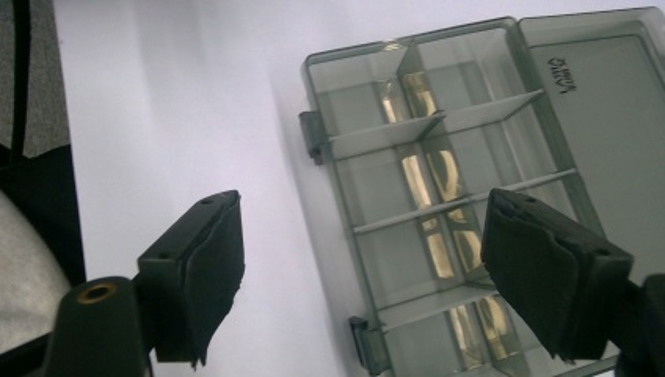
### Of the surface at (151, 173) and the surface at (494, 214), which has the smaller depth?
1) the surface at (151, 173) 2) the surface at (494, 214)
2

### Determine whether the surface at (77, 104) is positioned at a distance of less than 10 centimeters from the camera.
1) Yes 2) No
2

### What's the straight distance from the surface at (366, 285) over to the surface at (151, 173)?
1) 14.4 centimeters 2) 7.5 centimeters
1

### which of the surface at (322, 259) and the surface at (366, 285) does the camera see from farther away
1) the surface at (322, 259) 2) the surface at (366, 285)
1

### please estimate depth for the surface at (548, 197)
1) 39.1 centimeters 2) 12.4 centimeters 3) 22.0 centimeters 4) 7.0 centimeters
3

